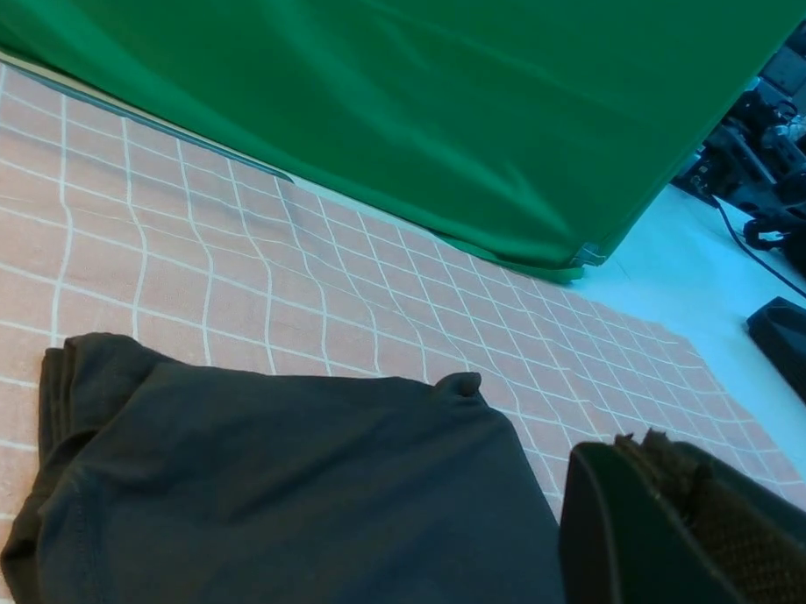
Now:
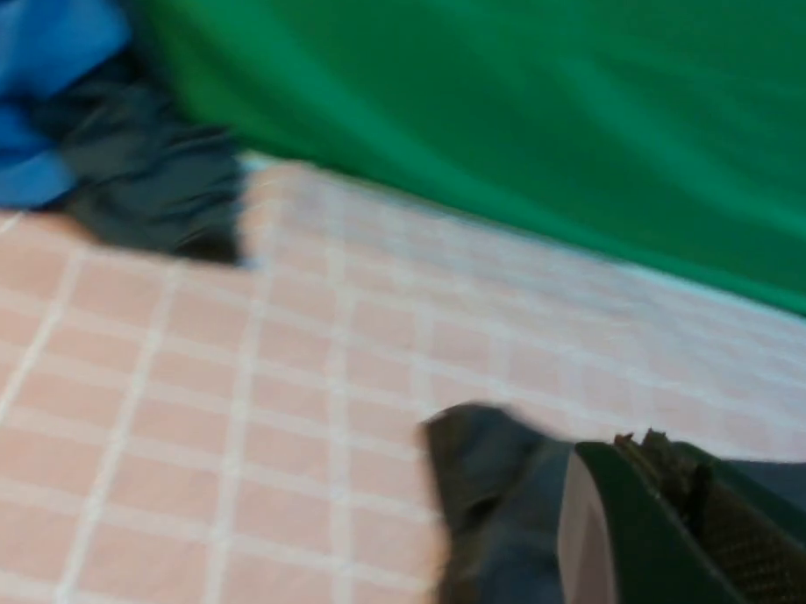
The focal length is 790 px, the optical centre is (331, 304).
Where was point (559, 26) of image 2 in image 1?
out of view
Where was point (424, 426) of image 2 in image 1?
[43, 357]
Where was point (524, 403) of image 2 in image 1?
[159, 326]
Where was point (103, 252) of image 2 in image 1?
out of view
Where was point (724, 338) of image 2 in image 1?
[363, 256]
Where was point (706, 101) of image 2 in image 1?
[374, 37]
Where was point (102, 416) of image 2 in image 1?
out of view
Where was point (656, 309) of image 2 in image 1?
[311, 225]
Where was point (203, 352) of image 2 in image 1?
out of view
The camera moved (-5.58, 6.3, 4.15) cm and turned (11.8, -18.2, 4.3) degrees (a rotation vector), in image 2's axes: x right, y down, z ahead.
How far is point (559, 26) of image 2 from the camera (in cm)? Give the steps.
Same point in image 1: out of view, so can't triangulate
Depth by eye ≈ 61.0 cm
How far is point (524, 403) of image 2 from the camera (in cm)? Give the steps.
Same point in image 1: (159, 326)
Lens distortion: small
Without the rotation = (159, 326) rotated by (-11.8, 18.2, -4.3) degrees = (421, 495)
Disparity in x = 421 - 524 = -103 px
Pixels from centre = 421 - 331 = 90 px
Depth = (focal length * move right - pixels from centre * move ahead) / disparity = (790 * (-5.58) - 90 * 4.15) / (-103) = (-4408.2 - 373.5) / (-103) = -4781.7 / (-103) = 46.4 cm
